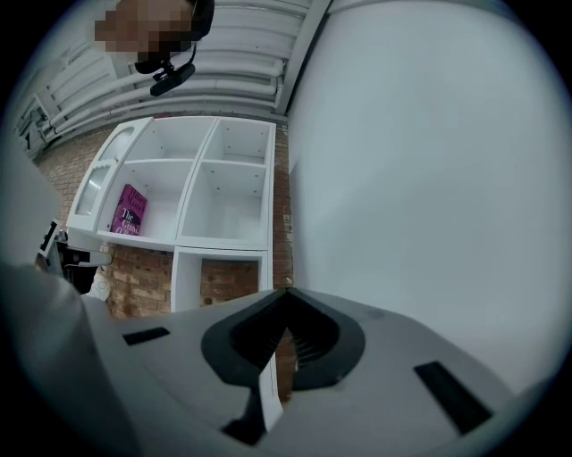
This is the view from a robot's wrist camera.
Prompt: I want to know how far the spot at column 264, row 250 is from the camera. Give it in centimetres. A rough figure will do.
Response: 41 centimetres

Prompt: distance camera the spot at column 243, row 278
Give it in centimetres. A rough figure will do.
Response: 65 centimetres

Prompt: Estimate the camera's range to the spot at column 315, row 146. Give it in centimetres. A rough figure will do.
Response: 57 centimetres

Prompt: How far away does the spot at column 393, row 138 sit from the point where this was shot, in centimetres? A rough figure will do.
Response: 21 centimetres

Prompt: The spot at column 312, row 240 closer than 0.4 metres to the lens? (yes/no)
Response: No

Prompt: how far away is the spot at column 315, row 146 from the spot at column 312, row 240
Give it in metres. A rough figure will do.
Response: 0.43 metres

